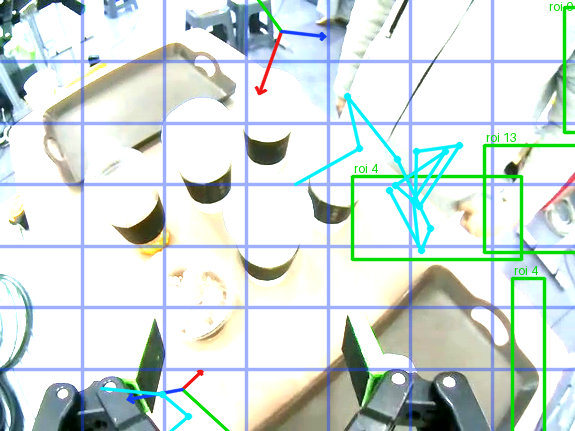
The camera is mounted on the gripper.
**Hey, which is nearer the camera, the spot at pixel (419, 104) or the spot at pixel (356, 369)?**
spot at pixel (356, 369)

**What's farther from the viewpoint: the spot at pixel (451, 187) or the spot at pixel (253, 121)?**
spot at pixel (451, 187)

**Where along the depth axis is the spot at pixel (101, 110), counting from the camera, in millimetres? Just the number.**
603

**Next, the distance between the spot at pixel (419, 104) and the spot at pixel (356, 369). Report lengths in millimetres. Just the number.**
510

